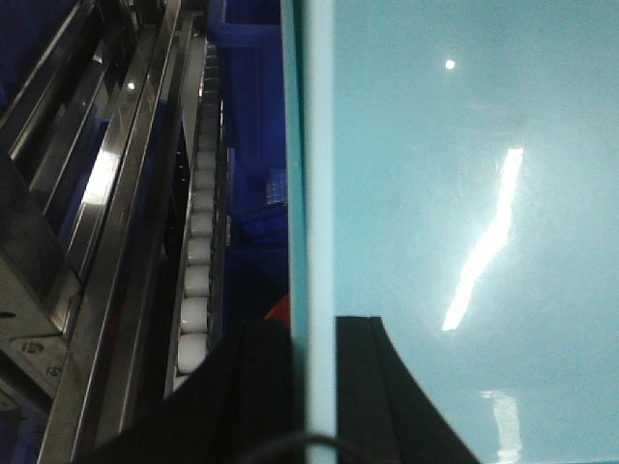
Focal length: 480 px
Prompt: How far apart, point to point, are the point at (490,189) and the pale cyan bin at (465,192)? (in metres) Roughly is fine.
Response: Roughly 0.01 meters.

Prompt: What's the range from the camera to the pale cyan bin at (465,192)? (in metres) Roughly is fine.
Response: About 0.20 meters from the camera.

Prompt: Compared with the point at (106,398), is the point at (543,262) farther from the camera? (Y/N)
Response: N.

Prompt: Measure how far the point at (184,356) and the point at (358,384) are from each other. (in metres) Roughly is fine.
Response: Just about 0.38 meters.

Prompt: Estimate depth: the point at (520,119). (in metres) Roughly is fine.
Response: 0.20 meters from the camera.

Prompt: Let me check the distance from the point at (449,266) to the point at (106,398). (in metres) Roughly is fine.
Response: Best guess: 0.30 meters.

